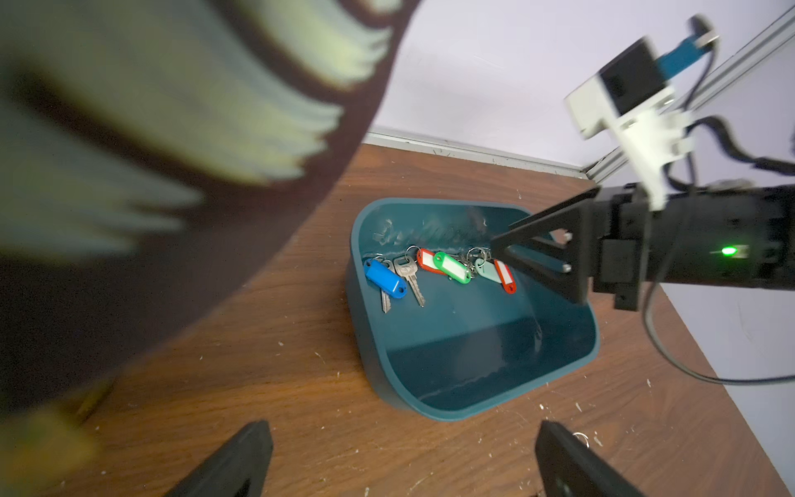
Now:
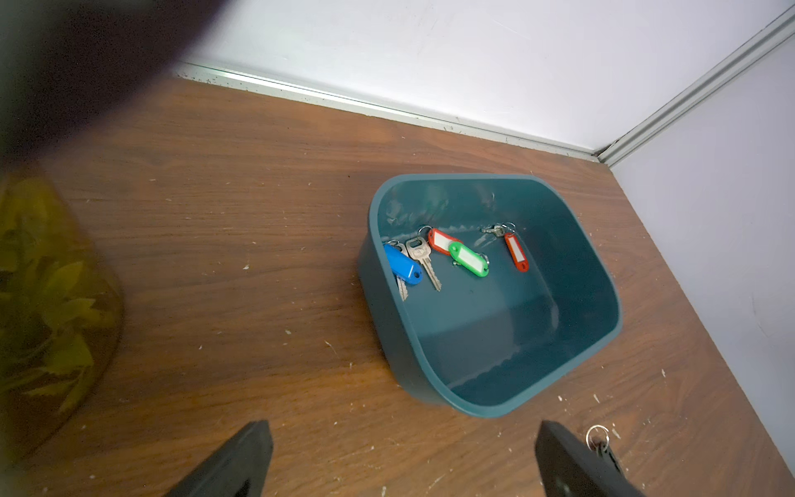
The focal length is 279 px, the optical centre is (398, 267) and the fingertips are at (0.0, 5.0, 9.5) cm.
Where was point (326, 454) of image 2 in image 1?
[313, 456]
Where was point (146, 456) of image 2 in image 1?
[151, 455]
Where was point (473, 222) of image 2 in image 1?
[462, 244]
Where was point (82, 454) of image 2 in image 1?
[95, 452]
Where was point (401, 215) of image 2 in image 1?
[389, 234]
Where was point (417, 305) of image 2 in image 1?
[399, 318]
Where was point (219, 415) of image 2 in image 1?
[216, 419]
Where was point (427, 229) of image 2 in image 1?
[415, 249]
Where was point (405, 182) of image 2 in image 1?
[389, 204]
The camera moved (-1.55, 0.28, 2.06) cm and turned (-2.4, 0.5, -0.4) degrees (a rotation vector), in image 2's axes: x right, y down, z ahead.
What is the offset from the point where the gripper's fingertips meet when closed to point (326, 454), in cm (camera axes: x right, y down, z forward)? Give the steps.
Same point in image 1: (313, 456)
Lens distortion: small
Without the rotation = (313, 456) rotated by (2.4, -0.5, 0.4) degrees = (311, 439)
Parallax in x = 311 - 326 = -15 px
Pixels from centre = 311 - 398 = -87 px
Depth = (focal length × move right - pixels from centre × move ahead) / parallax = (279 × (-1.55) - (-87) × 2.06) / (-15) = (-432.45 - (-179.22)) / (-15) = -253.23 / (-15) = 16.9 cm
Right of the camera ≈ -4.4 cm
Down from the camera ≈ 10.5 cm
From the fingertips = (right, down, depth) - fingertips = (-4.4, 10.5, 16.9) - (0.0, 5.0, 9.5) = (-4.4, 5.5, 7.4) cm
Between the fingers? no
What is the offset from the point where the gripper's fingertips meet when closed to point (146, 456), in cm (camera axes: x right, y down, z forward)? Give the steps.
Same point in image 1: (151, 455)
Lens distortion: small
Without the rotation = (151, 455) rotated by (2.4, -0.5, 0.4) degrees = (152, 438)
Parallax in y = 438 - 456 = -18 px
Pixels from centre = 438 - 267 = 171 px
Depth = (focal length × move down - pixels from centre × move ahead) / parallax = (279 × 0.28 - 171 × 2.06) / (-18) = (78.12 - 352.26) / (-18) = -274.14 / (-18) = 15.2 cm
Right of the camera ≈ -13.8 cm
Down from the camera ≈ 9.6 cm
From the fingertips = (right, down, depth) - fingertips = (-13.8, 9.6, 15.2) - (0.0, 5.0, 9.5) = (-13.8, 4.6, 5.7) cm
Between the fingers? no
